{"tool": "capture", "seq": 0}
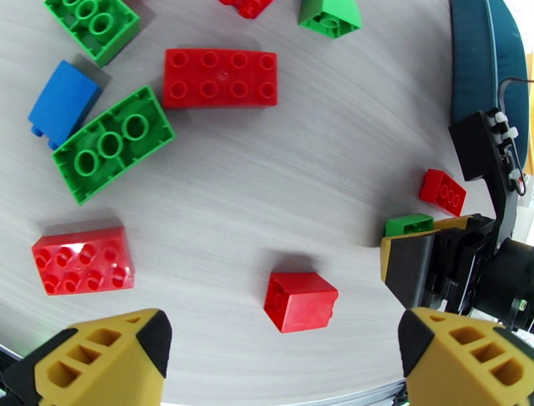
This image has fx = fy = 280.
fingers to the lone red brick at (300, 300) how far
8 cm
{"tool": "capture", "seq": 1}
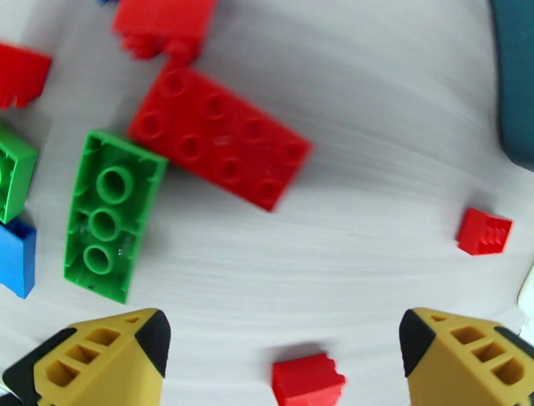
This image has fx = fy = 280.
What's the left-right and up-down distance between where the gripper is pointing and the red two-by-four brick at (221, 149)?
2 cm to the left; 6 cm up
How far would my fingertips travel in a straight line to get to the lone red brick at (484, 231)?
17 cm
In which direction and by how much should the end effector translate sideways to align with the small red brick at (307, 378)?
2 cm to the right
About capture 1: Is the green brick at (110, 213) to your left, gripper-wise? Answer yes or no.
Yes
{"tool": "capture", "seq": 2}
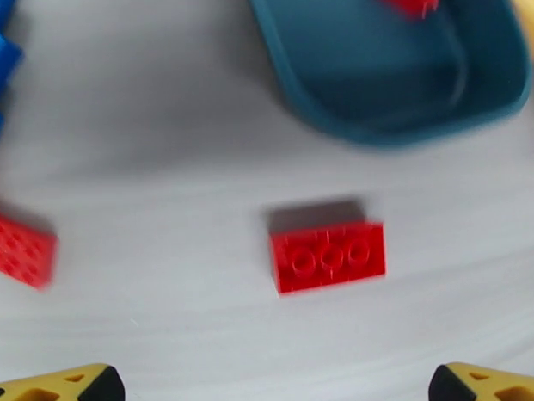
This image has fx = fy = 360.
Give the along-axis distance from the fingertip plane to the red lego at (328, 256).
11 cm
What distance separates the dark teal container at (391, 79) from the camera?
21 cm
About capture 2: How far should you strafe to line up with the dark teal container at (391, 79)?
8 cm to the right
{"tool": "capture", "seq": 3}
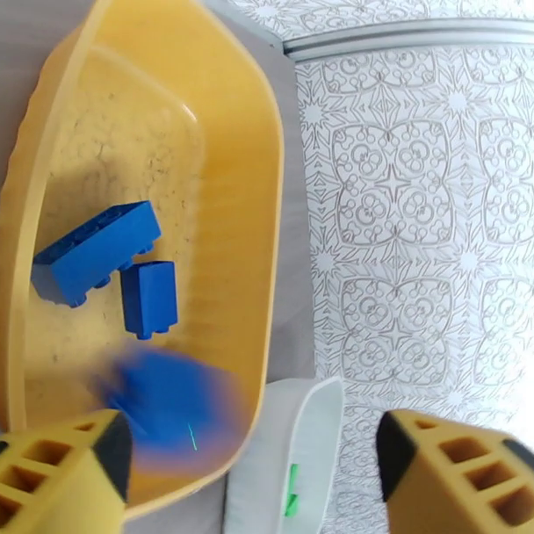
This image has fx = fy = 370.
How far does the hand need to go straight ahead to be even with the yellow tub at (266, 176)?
18 cm
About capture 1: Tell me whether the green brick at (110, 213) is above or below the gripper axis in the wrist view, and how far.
4 cm up
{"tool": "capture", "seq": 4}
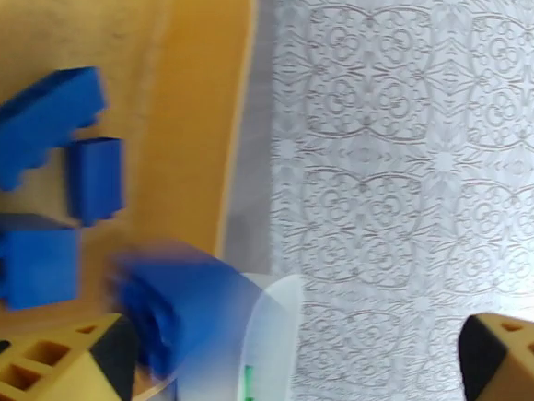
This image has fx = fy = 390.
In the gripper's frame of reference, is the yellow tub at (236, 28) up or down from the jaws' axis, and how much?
5 cm up
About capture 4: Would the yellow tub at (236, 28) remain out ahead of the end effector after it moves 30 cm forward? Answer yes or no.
No
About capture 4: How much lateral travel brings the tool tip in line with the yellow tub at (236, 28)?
3 cm to the left
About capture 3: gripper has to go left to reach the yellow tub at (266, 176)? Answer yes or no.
No
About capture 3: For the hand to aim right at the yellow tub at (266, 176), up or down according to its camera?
Up
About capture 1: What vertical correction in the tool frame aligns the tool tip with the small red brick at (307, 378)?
8 cm down
